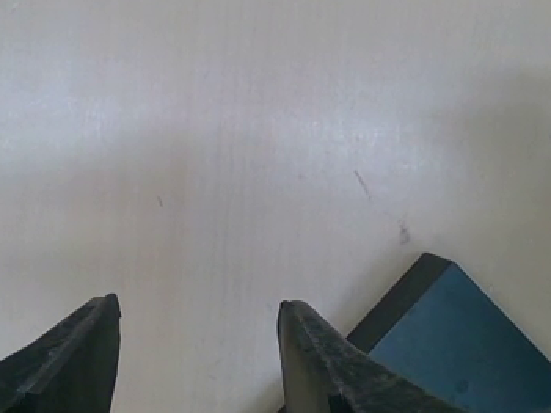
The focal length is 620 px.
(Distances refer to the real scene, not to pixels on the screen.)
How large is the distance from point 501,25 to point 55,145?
20.3cm

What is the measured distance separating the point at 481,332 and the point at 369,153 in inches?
3.64

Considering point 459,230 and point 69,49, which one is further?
point 459,230

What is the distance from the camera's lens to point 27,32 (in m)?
0.241

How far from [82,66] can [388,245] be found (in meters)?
0.155

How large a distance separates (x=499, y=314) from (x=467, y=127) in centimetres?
8.5

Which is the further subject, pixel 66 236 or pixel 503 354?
pixel 503 354

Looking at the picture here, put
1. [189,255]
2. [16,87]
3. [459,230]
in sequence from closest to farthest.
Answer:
[16,87] < [189,255] < [459,230]

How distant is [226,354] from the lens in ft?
0.892

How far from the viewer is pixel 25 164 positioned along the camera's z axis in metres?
0.245

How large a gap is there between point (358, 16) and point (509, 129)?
0.088 m

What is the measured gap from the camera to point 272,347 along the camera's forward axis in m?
0.277

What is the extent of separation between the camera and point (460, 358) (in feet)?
0.896

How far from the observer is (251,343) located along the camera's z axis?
0.274 meters

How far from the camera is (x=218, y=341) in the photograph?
10.65 inches

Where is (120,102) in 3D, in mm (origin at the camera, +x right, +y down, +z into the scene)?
(-64, -43, 252)

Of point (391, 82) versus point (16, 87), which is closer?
point (16, 87)

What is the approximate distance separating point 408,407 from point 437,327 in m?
0.197

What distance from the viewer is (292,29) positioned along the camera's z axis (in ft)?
0.874

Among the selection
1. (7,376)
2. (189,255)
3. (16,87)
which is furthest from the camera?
(189,255)

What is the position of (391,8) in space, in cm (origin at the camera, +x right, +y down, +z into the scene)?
(5.0, -8.5, 27.6)

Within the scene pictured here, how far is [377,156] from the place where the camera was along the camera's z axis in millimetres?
280

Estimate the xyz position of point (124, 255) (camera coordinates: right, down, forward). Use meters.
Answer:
(-0.064, 0.021, 0.258)
